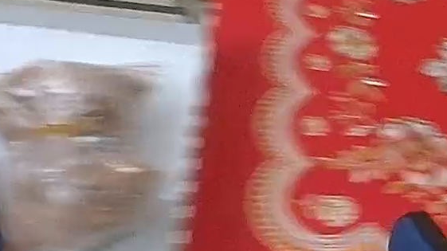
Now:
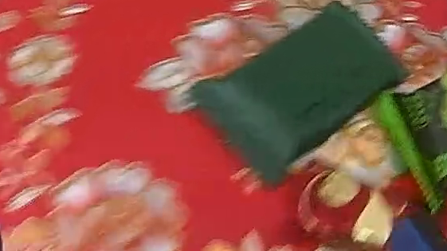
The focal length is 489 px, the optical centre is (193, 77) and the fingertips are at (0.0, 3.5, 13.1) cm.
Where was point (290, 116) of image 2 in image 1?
out of view
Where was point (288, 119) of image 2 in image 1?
out of view
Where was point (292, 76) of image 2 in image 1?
out of view
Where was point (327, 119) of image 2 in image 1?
out of view
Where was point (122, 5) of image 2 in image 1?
[398, 19]
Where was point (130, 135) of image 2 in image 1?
[420, 101]
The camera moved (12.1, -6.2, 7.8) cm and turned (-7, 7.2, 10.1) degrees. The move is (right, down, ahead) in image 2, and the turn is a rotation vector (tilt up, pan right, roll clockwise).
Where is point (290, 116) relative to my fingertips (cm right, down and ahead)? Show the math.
In image 1: out of view, so can't triangulate
Depth ≈ 19.6 cm
Right of the camera = (x - centre x) · depth / focal length = (290 - 193) · 19.6 / 489 = 3.9 cm
Down from the camera = (y - centre y) · depth / focal length = (116 - 77) · 19.6 / 489 = 1.6 cm
From the fingertips = (right, down, depth) - fingertips = (3.9, 1.6, 19.6) - (0.0, 3.5, 13.1) = (3.9, -1.9, 6.5) cm
Between the fingers? no
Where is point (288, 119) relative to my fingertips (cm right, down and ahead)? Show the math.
In image 1: out of view, so can't triangulate
Depth ≈ 19.5 cm
Right of the camera = (x - centre x) · depth / focal length = (288 - 193) · 19.5 / 489 = 3.8 cm
Down from the camera = (y - centre y) · depth / focal length = (119 - 77) · 19.5 / 489 = 1.7 cm
From the fingertips = (right, down, depth) - fingertips = (3.8, 1.7, 19.5) - (0.0, 3.5, 13.1) = (3.8, -1.8, 6.4) cm
Between the fingers? no
